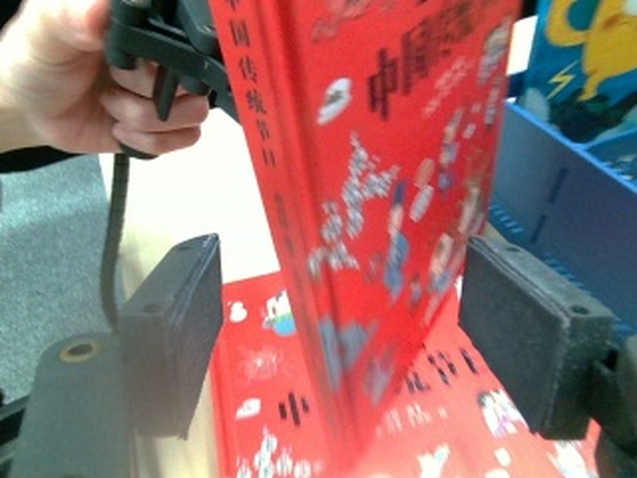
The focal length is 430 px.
(1) Find the depth of the surface at (140,130).
Solution: Close to 231 millimeters.
(2) Find the depth of the surface at (329,92).
Solution: Close to 93 millimeters.
(3) Find the depth of the surface at (616,271).
Solution: Close to 232 millimeters.
(4) Find the depth of the surface at (516,321).
Solution: Close to 82 millimeters.
(5) Find the depth of the surface at (423,112).
Solution: Close to 137 millimeters.
